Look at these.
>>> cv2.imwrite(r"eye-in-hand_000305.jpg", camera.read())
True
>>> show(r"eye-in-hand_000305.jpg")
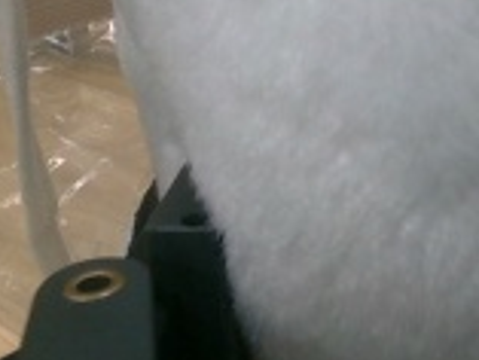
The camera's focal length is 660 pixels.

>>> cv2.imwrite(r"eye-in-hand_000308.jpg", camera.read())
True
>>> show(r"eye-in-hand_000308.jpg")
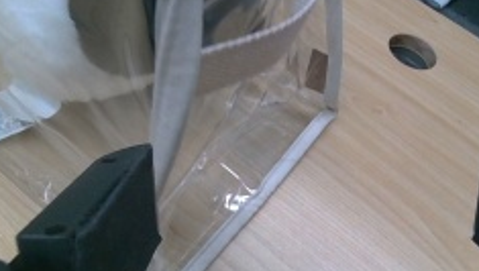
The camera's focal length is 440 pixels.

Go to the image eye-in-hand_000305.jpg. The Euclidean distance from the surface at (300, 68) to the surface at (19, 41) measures 12.9 cm.
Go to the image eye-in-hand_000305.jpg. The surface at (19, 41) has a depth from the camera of 17.6 cm.
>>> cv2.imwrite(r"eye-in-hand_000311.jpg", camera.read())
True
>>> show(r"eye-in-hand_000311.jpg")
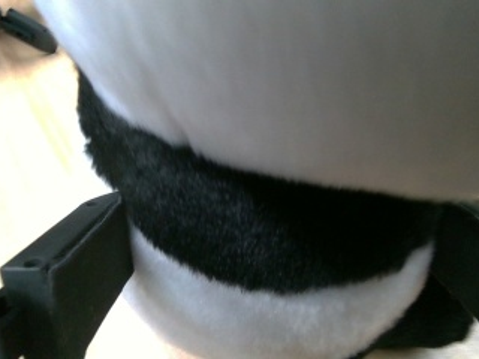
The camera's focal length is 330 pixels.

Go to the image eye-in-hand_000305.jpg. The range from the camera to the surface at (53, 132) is 41.0 cm.
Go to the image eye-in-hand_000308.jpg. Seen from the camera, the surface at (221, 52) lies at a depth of 13.0 cm.
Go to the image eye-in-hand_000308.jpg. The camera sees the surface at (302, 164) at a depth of 31.7 cm.
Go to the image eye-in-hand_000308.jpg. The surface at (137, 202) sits 8.4 cm from the camera.
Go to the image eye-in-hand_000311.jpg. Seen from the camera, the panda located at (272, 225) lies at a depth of 6.9 cm.
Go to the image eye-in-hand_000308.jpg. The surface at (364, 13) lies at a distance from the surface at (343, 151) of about 18.0 cm.
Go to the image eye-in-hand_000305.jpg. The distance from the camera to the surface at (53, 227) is 22.3 cm.
